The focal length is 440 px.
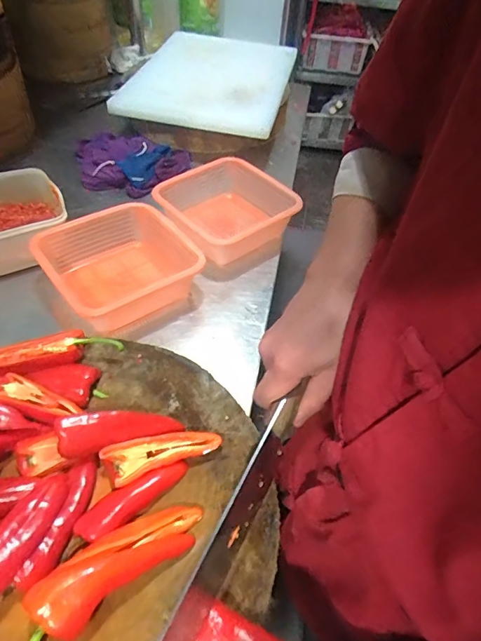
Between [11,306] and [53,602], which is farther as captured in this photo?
[11,306]

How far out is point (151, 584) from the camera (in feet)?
1.30

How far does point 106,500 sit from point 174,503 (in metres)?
0.07

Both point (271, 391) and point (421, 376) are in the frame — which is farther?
point (271, 391)

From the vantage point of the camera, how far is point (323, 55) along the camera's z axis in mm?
2280

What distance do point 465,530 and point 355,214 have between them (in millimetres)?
253

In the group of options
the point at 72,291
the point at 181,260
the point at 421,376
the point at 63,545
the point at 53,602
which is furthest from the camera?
the point at 181,260

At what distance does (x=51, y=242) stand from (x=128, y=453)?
41.0 cm

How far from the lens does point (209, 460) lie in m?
0.47

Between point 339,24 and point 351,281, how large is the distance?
234.4 centimetres

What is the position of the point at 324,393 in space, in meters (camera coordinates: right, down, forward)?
(0.069, 0.060, 0.364)

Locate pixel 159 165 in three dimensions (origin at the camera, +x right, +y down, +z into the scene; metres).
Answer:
(-0.172, -0.328, 0.937)

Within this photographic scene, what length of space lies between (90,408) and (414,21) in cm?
47.0

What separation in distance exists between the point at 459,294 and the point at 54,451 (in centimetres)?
40.3

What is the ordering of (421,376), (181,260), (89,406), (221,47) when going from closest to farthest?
(421,376)
(89,406)
(181,260)
(221,47)

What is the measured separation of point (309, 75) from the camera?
7.722 ft

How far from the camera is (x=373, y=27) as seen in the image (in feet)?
7.38

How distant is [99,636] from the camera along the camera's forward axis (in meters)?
0.37

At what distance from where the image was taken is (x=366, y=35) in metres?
2.25

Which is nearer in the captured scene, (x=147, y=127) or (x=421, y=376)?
(x=421, y=376)

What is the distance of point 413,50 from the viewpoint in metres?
0.31

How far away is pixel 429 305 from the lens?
9.69 inches

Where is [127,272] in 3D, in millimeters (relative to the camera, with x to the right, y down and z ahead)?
(-190, -81, 741)
